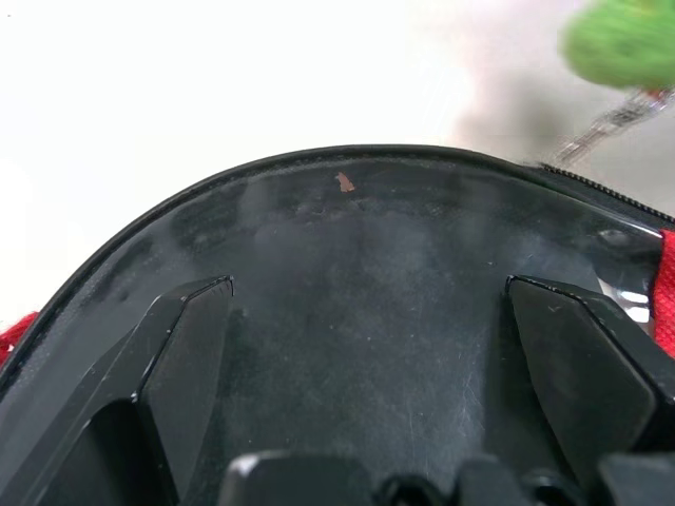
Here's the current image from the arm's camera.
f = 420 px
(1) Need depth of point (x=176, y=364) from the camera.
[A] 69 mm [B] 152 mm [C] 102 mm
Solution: A
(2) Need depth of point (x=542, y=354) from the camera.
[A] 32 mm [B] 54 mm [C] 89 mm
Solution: C
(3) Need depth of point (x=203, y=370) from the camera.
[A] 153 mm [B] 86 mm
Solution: B
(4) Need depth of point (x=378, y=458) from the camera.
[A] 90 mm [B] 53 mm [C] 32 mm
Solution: A
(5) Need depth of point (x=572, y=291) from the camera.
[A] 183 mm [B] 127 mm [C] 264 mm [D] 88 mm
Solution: D
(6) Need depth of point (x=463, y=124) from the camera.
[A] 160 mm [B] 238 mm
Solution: A
